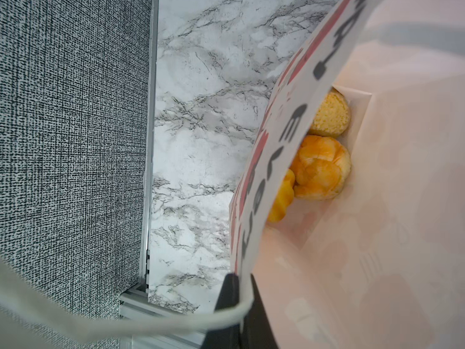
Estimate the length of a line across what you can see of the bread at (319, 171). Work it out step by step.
Actual span ~ 5.9 cm
Edges: (316, 199), (323, 137)
Span in pixels = sqrt((323 - 316)**2 + (199 - 137)**2) = 62 px
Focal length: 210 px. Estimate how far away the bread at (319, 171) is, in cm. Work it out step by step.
Depth = focal length * actual span / span in pixels = 210 * 5.9 / 62 = 20.0 cm
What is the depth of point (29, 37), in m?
0.28
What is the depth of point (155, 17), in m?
0.42
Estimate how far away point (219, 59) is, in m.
0.36
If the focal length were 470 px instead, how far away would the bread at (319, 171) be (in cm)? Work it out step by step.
Depth = focal length * actual span / span in pixels = 470 * 5.9 / 62 = 44.7 cm
